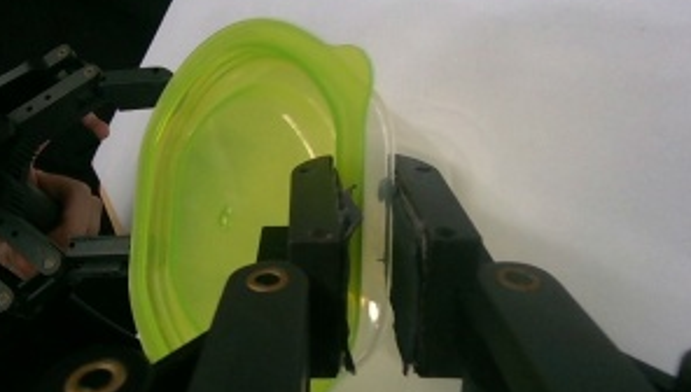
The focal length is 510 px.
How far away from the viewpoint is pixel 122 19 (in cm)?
111.5

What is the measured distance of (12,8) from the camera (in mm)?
985

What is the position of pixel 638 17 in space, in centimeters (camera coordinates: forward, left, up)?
(13.6, -7.7, 4.7)

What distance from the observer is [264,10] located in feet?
0.966

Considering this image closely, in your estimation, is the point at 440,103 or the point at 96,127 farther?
the point at 96,127

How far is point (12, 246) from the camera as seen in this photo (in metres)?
0.209

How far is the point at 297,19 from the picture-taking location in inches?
10.36

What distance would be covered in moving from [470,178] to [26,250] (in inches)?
7.14

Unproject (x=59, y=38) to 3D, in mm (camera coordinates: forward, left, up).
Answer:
(1055, 627, 345)

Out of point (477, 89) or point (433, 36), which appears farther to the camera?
point (433, 36)

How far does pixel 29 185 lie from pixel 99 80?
6.4 cm

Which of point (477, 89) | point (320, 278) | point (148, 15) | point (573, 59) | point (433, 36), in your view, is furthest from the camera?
point (148, 15)

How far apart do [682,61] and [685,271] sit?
5.1cm

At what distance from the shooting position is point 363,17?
8.76 inches

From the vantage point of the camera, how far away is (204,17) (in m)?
0.362

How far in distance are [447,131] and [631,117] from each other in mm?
56

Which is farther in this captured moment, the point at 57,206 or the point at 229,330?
the point at 57,206

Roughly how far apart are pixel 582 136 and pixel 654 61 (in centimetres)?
2.5

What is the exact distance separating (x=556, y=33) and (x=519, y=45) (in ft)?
0.039

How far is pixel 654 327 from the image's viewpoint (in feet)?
0.380

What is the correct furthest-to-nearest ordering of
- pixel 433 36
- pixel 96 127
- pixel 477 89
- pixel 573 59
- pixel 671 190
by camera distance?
pixel 96 127 → pixel 433 36 → pixel 477 89 → pixel 573 59 → pixel 671 190

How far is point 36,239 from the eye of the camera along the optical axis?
20.9cm

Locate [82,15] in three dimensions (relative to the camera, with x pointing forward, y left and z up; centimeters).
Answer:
(106.6, 58.1, 40.0)
